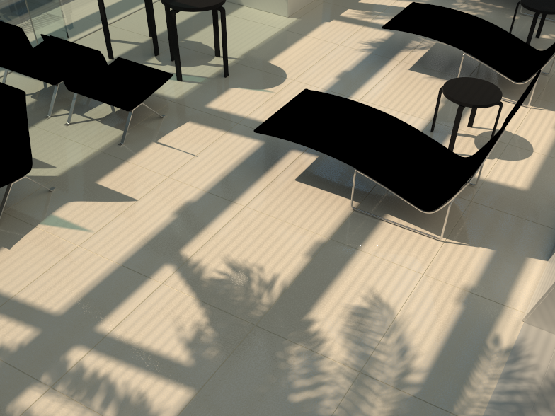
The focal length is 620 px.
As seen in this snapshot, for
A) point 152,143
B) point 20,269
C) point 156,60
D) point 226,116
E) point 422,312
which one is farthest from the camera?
point 156,60

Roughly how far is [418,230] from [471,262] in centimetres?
53

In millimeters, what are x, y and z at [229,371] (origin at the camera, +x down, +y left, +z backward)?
(1060, 318, -3953)

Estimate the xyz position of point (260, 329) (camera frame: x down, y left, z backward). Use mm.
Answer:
(841, 124, -4260)

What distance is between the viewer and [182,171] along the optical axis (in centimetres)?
583

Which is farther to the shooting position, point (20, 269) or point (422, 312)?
point (20, 269)

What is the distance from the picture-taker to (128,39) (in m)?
8.10

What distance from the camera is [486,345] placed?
13.6 ft

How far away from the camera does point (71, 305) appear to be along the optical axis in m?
4.42

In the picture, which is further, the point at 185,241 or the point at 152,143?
the point at 152,143

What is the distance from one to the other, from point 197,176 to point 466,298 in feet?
8.63

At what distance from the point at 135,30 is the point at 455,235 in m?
5.10

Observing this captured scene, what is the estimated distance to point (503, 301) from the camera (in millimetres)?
4505

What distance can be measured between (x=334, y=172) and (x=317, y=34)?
310 cm

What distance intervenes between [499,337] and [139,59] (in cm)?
533

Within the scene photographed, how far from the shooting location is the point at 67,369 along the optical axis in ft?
13.0

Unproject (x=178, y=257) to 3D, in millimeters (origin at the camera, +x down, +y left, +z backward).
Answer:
(390, 770, -4862)

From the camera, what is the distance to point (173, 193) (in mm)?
5550

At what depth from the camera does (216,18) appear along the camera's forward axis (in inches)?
295

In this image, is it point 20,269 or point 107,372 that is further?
point 20,269

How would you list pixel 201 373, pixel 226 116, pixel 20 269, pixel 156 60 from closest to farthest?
pixel 201 373 → pixel 20 269 → pixel 226 116 → pixel 156 60

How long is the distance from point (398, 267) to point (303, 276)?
2.50 ft

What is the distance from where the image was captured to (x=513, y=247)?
5.02 m
